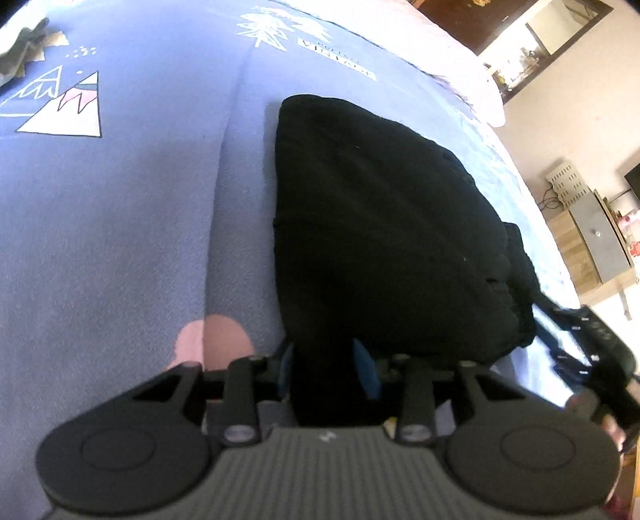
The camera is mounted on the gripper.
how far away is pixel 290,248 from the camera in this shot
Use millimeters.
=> I'd say 171 mm.
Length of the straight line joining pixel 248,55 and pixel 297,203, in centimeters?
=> Somewhere around 27.4 cm.
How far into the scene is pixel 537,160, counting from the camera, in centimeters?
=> The depth is 144.7 cm.
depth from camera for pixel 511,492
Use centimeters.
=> Roughly 3.6 cm from the viewpoint.
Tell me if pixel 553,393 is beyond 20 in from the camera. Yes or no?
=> No.
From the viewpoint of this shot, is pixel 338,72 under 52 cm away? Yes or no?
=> Yes.
